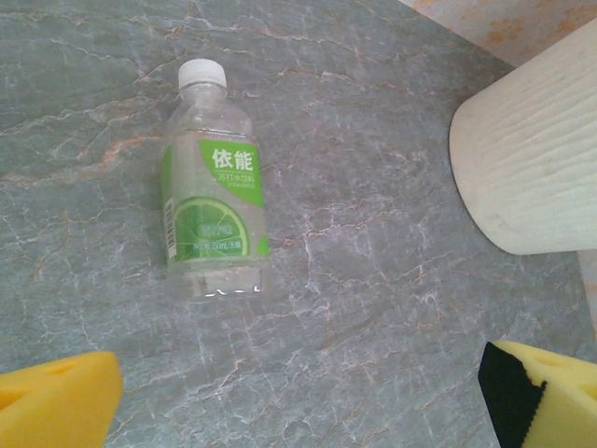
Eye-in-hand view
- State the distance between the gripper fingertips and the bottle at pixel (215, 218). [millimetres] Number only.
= 131
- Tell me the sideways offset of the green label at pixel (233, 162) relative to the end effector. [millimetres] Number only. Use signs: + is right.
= -40
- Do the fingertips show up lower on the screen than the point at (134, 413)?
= no
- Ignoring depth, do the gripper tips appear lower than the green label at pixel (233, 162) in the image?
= yes
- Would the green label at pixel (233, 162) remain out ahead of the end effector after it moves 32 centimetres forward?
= no
